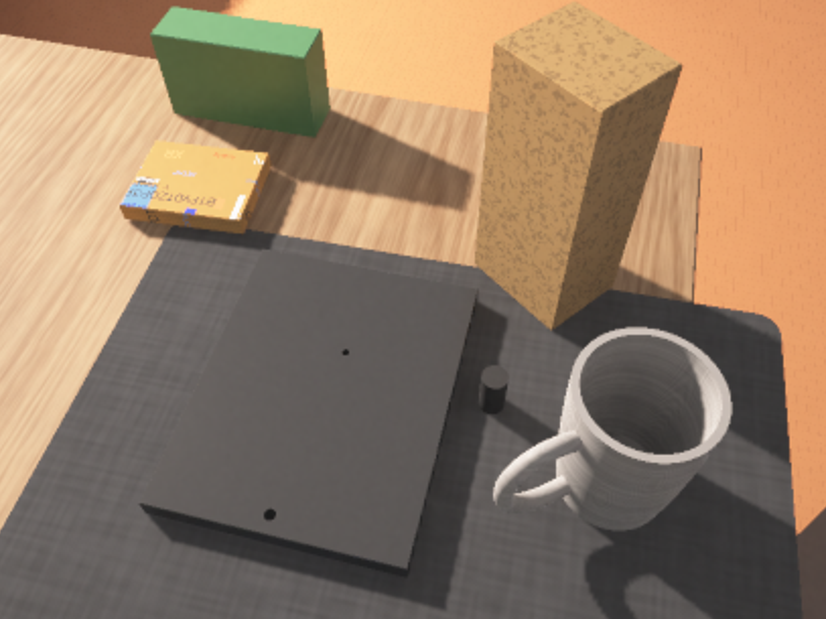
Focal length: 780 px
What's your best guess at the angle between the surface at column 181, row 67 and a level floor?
around 90°

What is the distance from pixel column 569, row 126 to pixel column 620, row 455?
around 6.2 inches

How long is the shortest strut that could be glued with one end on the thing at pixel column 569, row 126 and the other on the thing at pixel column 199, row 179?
around 6.4 inches

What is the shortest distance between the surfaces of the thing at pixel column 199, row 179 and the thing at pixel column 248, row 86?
around 1.6 inches

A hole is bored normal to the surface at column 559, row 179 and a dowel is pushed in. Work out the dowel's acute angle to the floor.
around 0°

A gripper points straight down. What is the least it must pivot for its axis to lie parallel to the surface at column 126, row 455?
around 90°

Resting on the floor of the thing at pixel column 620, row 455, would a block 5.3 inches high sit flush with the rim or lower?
no

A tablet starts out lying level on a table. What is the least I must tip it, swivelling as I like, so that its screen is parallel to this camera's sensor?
around 37°

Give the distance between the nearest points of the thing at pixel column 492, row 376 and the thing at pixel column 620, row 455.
around 1.5 inches

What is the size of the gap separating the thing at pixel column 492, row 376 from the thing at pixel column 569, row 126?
around 2.3 inches

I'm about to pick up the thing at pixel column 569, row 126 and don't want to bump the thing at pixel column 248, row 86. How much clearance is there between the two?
around 6.9 inches

